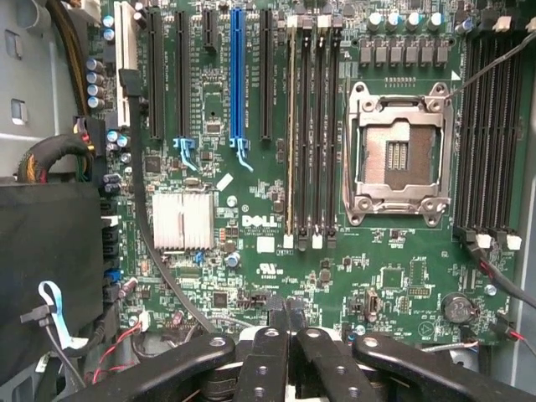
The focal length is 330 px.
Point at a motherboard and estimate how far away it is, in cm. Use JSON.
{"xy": [319, 175], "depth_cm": 24.5}
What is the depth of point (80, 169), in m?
0.23
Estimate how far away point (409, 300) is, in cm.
25.4
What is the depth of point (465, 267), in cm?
24.8
